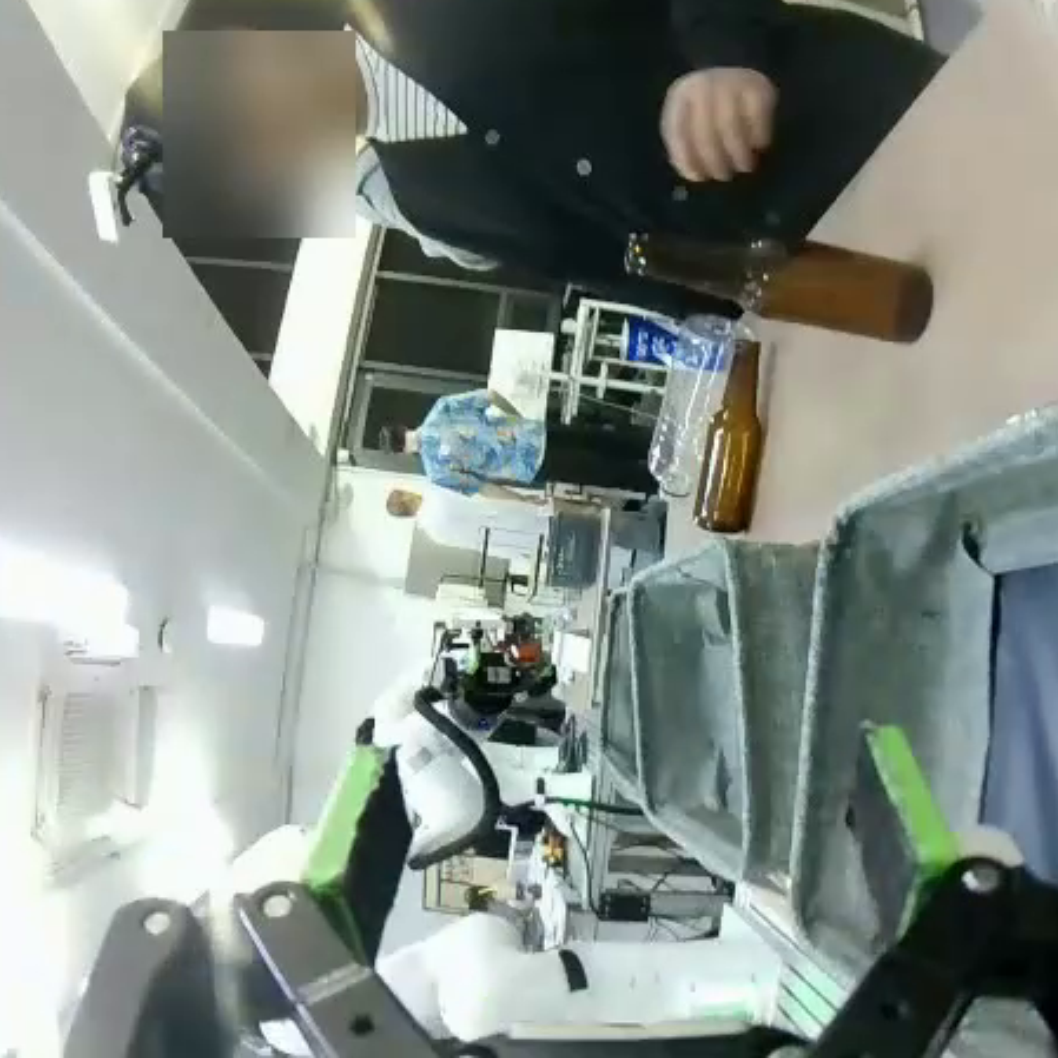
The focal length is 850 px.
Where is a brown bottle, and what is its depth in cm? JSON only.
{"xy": [823, 286], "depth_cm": 49.5}
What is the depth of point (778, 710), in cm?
48.6
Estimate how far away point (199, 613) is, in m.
3.805
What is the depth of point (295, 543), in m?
5.300
